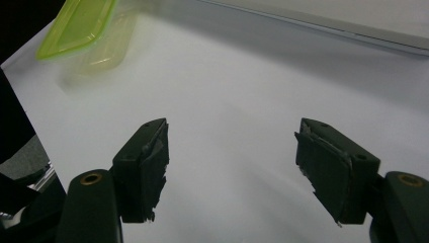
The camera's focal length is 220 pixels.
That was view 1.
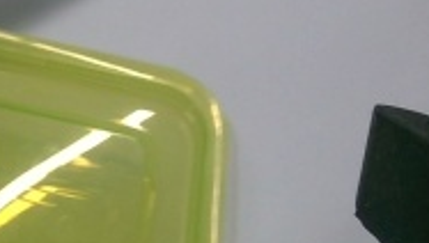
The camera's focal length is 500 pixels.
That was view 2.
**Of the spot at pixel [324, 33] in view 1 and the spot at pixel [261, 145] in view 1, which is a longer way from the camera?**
the spot at pixel [324, 33] in view 1

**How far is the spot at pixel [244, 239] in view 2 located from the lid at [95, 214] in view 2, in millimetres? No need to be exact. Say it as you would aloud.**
sixty millimetres

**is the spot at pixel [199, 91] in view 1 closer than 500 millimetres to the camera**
yep

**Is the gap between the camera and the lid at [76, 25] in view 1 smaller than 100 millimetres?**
nope

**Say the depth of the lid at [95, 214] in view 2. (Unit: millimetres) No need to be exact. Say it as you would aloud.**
one hundred eighty-five millimetres

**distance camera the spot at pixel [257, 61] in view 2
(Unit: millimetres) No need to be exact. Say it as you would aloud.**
two hundred forty-seven millimetres

